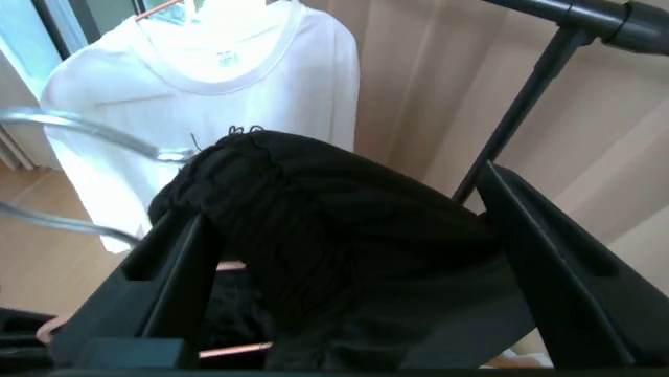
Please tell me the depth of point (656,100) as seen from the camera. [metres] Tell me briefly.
Point (656,100) appears at a camera distance of 0.473 m.

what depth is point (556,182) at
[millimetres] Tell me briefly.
From the viewpoint of this photo, point (556,182) is 631 mm away.

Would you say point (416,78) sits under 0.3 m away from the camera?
No.

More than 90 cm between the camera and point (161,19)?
No.

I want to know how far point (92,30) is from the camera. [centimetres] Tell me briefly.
Measured from the camera, point (92,30) is 93.9 cm away.

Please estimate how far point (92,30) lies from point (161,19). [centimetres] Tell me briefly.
The segment joining point (92,30) and point (161,19) has a length of 73.4 cm.

